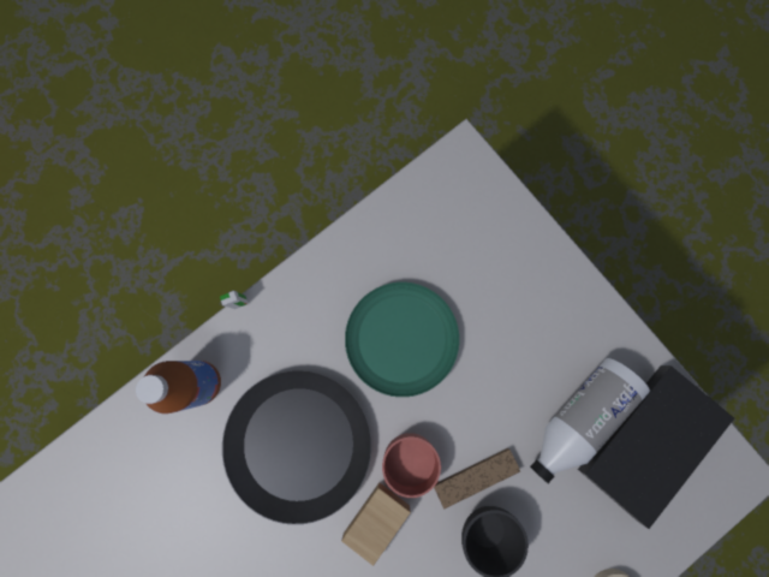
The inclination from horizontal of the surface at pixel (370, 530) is 0°.
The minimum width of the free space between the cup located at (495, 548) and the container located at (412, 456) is 5.8 centimetres.
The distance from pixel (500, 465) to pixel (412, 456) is 11.6 centimetres.
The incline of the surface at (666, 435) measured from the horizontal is 0°.
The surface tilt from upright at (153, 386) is 89°.
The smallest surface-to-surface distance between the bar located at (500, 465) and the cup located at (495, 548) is 1.7 centimetres.
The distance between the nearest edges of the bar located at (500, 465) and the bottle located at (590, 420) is 1.4 centimetres.
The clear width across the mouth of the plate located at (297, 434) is 19.6 centimetres.
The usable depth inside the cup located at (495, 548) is 5.5 centimetres.
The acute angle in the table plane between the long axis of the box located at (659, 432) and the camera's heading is 45°.
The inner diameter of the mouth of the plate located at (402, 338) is 15.2 centimetres.
